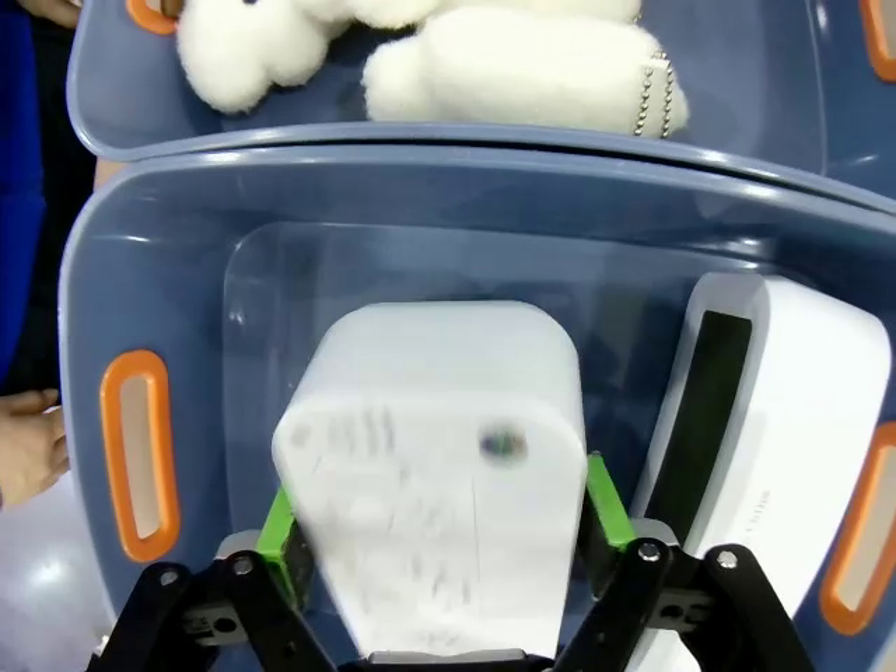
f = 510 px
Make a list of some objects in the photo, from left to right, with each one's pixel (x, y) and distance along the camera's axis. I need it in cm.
- blue plastic bin: [231, 266], 19.8 cm
- white plush toy: [231, 52], 14.4 cm
- white device: [431, 458], 9.4 cm
- white plush toy: [486, 65], 10.4 cm
- blue plastic bin: [751, 74], 16.1 cm
- white device: [766, 423], 11.2 cm

